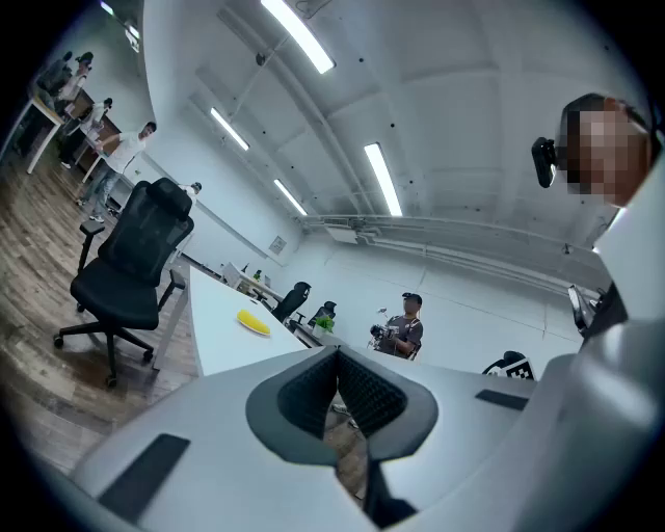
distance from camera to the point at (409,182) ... 8.4 feet
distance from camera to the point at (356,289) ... 11.5 feet
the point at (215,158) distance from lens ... 10.0 feet
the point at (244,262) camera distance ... 14.3 feet
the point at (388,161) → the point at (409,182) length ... 1.8 feet
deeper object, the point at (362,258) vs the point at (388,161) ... the point at (362,258)
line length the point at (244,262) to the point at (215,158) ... 10.1 feet
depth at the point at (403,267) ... 10.7 feet
